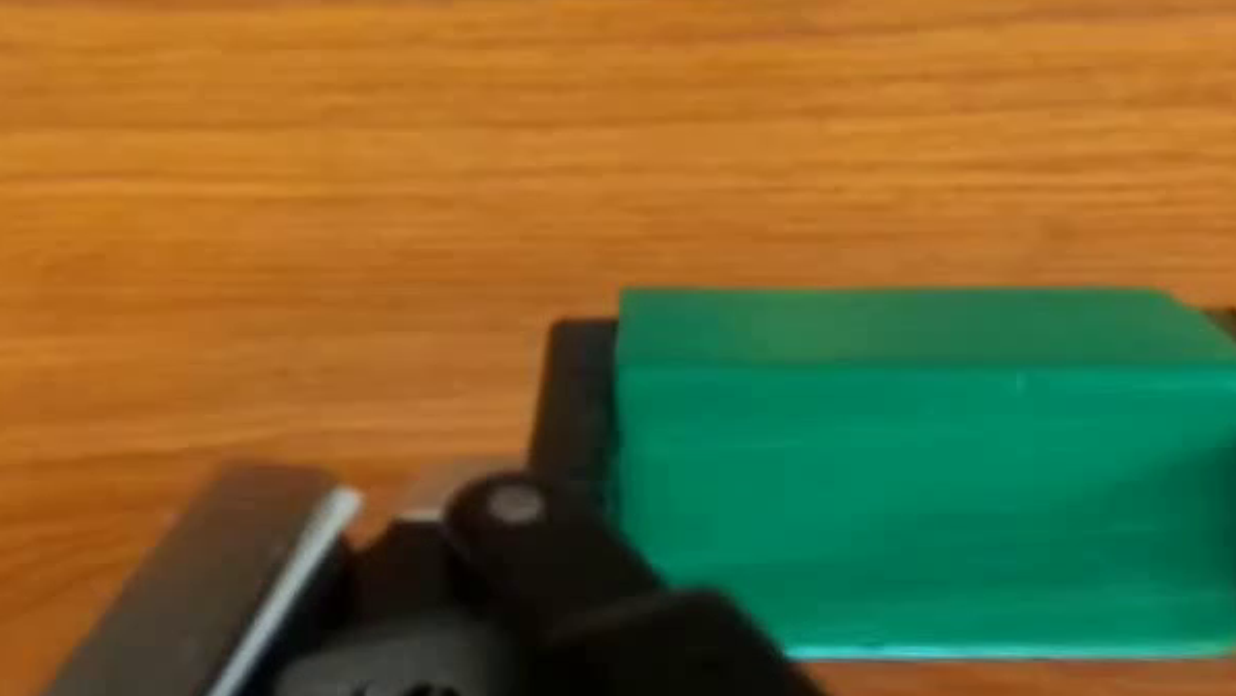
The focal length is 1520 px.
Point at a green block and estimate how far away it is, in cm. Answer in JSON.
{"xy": [943, 467], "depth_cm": 14.6}
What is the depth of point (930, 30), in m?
0.35
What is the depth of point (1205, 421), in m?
0.14
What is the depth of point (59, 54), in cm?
35.5
